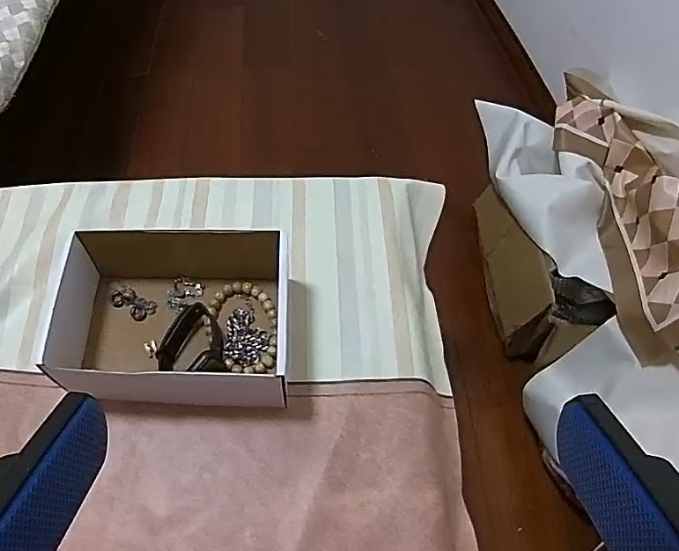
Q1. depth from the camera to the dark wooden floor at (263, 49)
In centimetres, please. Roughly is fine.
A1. 136 cm

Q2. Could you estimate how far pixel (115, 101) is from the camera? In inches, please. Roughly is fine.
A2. 48 in

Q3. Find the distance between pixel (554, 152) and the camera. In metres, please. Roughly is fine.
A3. 0.89 m

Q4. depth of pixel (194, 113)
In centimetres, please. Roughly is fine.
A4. 122 cm

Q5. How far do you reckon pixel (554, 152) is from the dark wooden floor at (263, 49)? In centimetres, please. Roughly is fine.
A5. 84 cm

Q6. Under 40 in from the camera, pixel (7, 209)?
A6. yep

